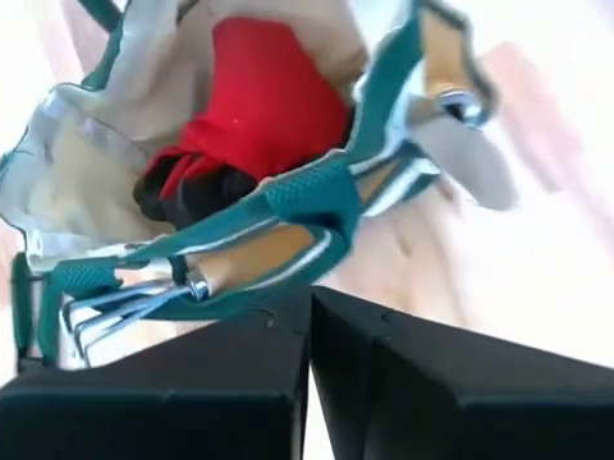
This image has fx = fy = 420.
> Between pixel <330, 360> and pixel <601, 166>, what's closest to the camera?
Pixel <330, 360>
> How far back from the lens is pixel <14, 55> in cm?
39 cm
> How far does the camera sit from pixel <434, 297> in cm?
25 cm
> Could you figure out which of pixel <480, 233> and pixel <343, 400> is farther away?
Pixel <480, 233>
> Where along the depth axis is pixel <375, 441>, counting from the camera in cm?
6 cm
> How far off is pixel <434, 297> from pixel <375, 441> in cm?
20 cm
